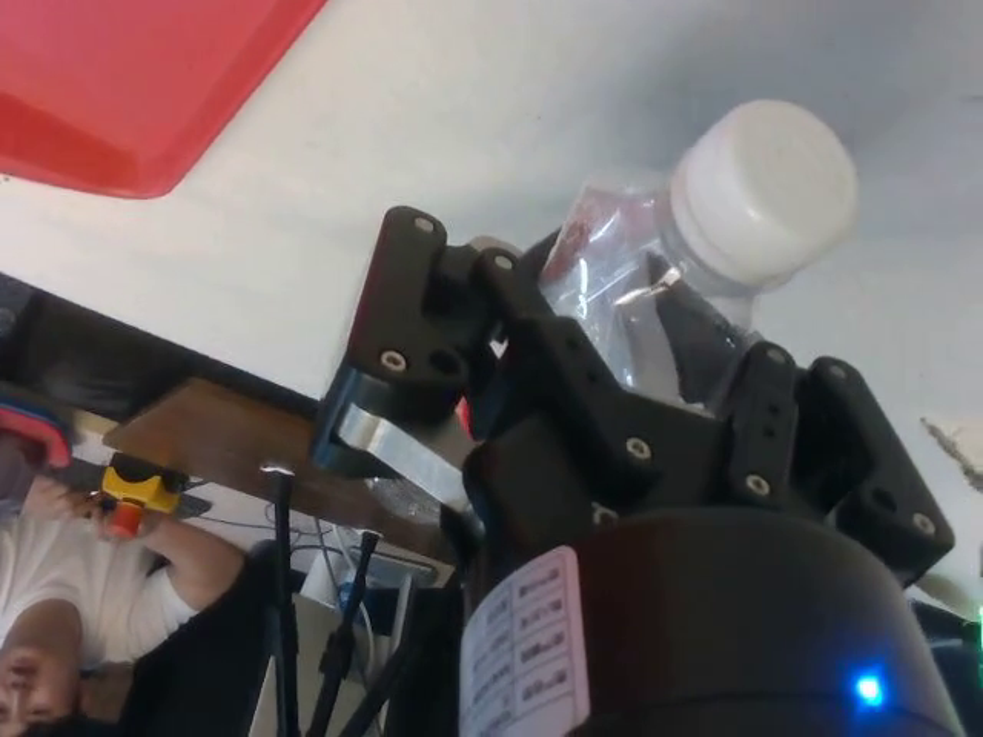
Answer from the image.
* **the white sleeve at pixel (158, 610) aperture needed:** 0.10 meters
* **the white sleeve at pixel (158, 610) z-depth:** 1.87 meters
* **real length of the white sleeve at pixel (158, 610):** 0.18 meters
